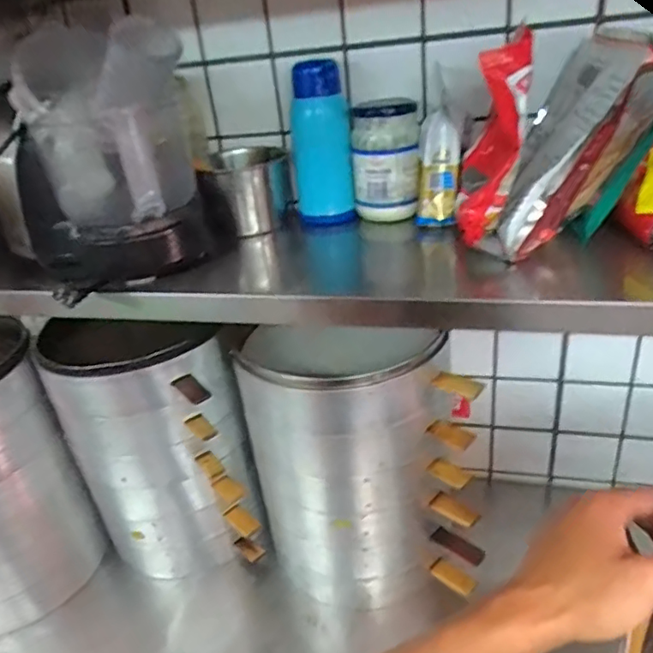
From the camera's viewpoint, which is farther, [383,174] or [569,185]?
[383,174]

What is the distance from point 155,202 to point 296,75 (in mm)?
271

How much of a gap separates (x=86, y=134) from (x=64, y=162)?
37 mm

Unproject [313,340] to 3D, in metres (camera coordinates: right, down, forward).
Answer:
(-0.018, 0.019, 0.746)

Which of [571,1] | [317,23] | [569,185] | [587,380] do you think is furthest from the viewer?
[587,380]

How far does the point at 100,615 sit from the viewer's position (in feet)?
2.73

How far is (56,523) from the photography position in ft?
2.84

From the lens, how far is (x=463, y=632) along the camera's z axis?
1.097 feet

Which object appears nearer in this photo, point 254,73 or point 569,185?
point 569,185

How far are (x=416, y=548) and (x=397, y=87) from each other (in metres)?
0.63

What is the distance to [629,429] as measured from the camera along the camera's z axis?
889 millimetres

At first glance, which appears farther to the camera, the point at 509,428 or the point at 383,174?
the point at 509,428

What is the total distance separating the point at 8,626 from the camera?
32.95 inches

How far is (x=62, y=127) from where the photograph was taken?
579 millimetres

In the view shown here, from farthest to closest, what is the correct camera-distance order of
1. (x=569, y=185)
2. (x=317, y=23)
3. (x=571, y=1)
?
(x=317, y=23) > (x=571, y=1) > (x=569, y=185)

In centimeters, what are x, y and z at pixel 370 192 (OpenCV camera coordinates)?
(5.7, -17.3, 72.6)

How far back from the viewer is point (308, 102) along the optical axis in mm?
691

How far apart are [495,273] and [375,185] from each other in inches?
7.95

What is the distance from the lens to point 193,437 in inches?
30.87

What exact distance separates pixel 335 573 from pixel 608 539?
0.54 meters

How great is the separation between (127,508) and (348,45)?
0.71 m

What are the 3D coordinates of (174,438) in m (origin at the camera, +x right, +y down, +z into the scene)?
(-0.208, 0.153, 0.772)

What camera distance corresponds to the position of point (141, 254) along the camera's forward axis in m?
0.66
